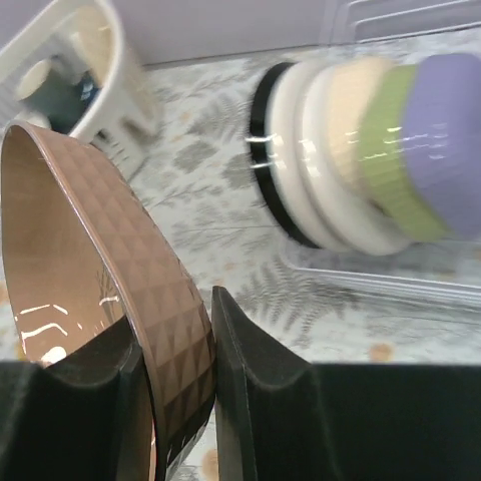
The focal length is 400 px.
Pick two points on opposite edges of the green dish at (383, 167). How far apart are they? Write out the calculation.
Physical size ≈ 13.6 cm
Edges: (381, 84), (411, 238)
Apparent size = √((411 - 381)² + (238 - 84)²) = 157 px
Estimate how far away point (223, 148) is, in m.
0.606
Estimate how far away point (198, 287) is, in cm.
54.7
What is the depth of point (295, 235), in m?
0.385
